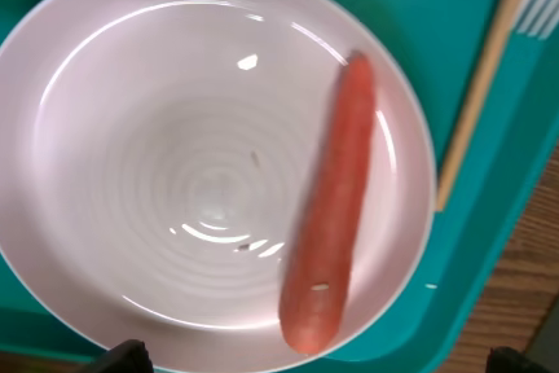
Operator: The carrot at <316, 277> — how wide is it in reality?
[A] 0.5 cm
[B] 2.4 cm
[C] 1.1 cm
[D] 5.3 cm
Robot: [B]
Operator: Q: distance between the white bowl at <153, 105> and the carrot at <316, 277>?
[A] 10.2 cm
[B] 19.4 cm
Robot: [A]
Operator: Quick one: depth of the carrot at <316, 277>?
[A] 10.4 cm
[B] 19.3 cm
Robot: [B]
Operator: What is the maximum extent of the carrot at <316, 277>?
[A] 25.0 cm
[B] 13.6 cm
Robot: [B]
